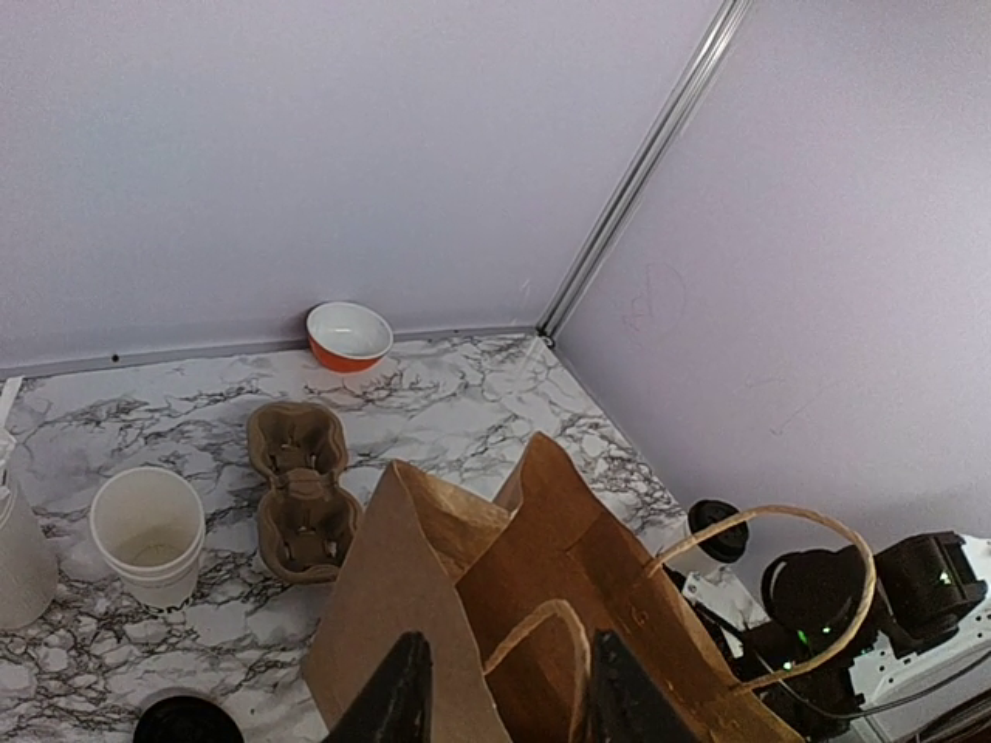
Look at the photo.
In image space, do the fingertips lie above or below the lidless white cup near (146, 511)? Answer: below
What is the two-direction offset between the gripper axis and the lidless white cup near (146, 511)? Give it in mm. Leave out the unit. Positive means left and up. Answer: (+287, -149)
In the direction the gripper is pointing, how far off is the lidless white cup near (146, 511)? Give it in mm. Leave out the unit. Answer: 203
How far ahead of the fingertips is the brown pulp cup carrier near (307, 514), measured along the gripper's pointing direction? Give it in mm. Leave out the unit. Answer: 319
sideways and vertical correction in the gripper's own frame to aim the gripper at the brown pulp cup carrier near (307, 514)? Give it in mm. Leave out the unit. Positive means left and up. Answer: (+197, -232)
